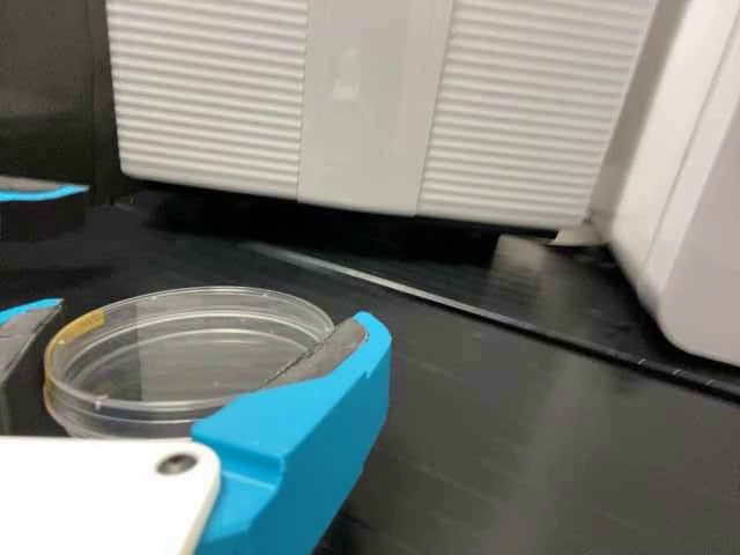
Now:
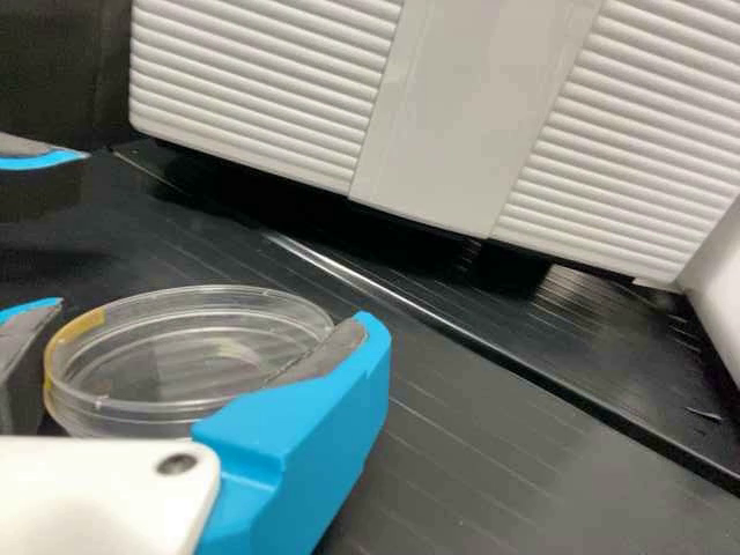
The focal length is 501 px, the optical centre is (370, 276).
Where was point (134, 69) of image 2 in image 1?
[120, 126]
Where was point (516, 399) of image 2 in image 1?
[449, 329]
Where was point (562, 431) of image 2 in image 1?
[487, 346]
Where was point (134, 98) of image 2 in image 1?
[123, 151]
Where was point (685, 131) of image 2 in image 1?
[548, 97]
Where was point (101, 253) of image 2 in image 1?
[105, 268]
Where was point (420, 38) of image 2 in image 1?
[324, 64]
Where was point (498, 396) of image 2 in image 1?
[434, 328]
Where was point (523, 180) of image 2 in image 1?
[432, 160]
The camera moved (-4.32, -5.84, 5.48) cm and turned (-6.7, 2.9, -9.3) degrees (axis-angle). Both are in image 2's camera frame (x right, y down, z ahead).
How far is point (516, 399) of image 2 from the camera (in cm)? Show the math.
Match in image 1: (449, 329)
Lens distortion: small
With the camera's turn undone = (449, 329) rotated by (6.7, -2.9, 9.3) degrees = (418, 280)
Disparity in y = 280 - 399 = -119 px
Pixels from centre = 280 - 276 = 4 px
Depth = (focal length × move down - pixels from centre × move ahead) / disparity = (501 × (-5.84) - 4 × 5.48) / (-119) = (-2925.84 - 21.92) / (-119) = -2947.76 / (-119) = 24.8 cm
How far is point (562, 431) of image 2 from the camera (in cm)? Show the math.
Match in image 1: (487, 346)
Lens distortion: small
With the camera's turn undone = (487, 346) rotated by (6.7, -2.9, 9.3) degrees = (452, 302)
Disparity in y = 302 - 431 = -129 px
Pixels from centre = 302 - 276 = 26 px
Depth = (focal length × move down - pixels from centre × move ahead) / disparity = (501 × (-5.84) - 26 × 5.48) / (-129) = (-2925.84 - 142.48) / (-129) = -3068.32 / (-129) = 23.8 cm
